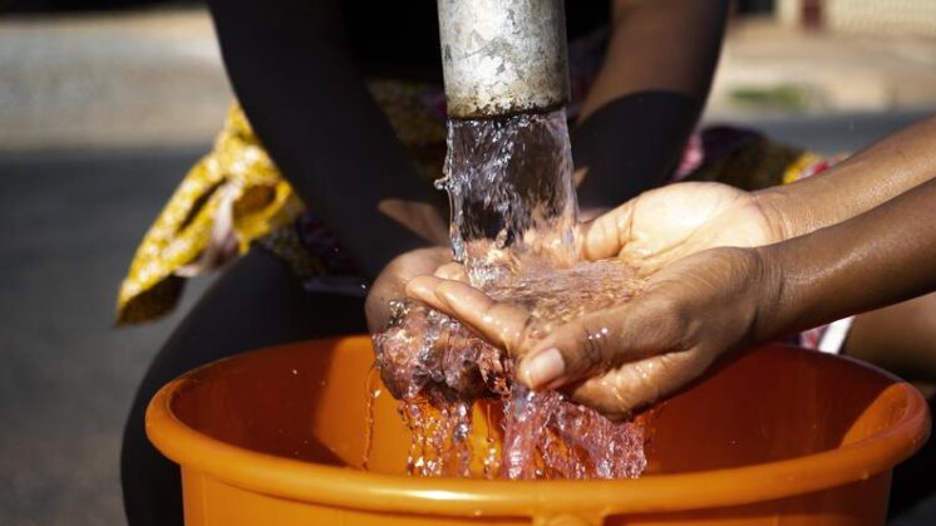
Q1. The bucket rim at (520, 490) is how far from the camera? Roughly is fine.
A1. ~106 cm

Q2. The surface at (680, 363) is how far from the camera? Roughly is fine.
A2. ~115 cm

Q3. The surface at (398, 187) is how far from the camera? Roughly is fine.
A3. ~149 cm

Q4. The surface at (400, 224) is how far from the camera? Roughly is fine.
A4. ~146 cm

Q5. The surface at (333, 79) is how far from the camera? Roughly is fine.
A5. ~154 cm

